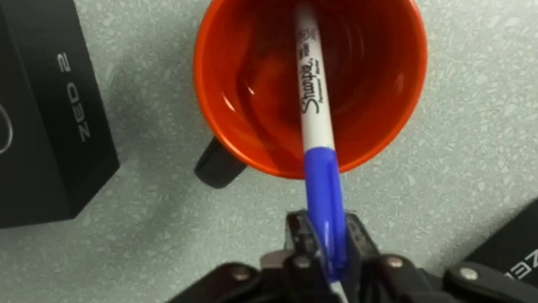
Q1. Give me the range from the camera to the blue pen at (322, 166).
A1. 167 millimetres

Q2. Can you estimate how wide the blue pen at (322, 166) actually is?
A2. 12 millimetres

